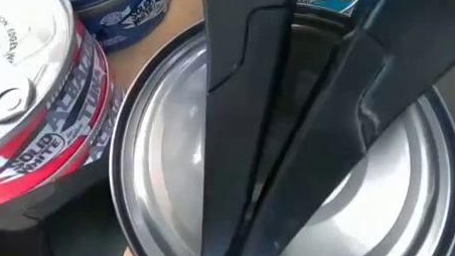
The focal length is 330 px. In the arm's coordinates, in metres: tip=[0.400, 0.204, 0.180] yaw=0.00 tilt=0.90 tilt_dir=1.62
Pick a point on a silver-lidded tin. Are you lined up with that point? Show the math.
Silver-lidded tin: at (175, 163)
Spot straight below the gripper: (278, 153)
Gap right in the image ≈ -0.025 m
Gap up in the image ≈ -0.014 m
Image right, in the arm's axes = (cos(yaw), sin(yaw)) = (cos(0.00), sin(0.00)) = (1.000, 0.000)
Image up, in the arm's axes = (-sin(yaw), cos(yaw)) = (0.000, 1.000)
Move = gap right × image right + gap up × image up = -0.025 × (1.000, 0.000) + (-0.014) × (0.000, 1.000) = (-0.025, -0.014) m
New position = tip + move = (0.400, 0.204) + (-0.025, -0.014) = (0.375, 0.190) m
Length of the move = √((-0.025)² + (-0.014)²) = 0.029 m
Lined up (within 0.02 m)? 0.029 ≥ 0.02, so no
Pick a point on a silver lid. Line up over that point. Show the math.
Silver lid: at (166, 134)
Spot straight below the gripper: (278, 153)
Gap right in the image ≈ -0.028 m
Gap up in the image ≈ -0.008 m, after correcting for the viewing angle (in raw pixels, the point is above the landing spot)
Image right, in the arm's axes = (cos(yaw), sin(yaw)) = (cos(0.00), sin(0.00)) = (1.000, 0.000)
Image up, in the arm's axes = (-sin(yaw), cos(yaw)) = (0.000, 1.000)
Move = gap right × image right + gap up × image up = -0.028 × (1.000, 0.000) + (-0.008) × (0.000, 1.000) = (-0.028, -0.008) m
New position = tip + move = (0.400, 0.204) + (-0.028, -0.008) = (0.372, 0.196) m
Length of the move = √((-0.028)² + (-0.008)²) = 0.029 m
Lined up to begin with (within 0.02 m)? 0.029 ≥ 0.02, so no
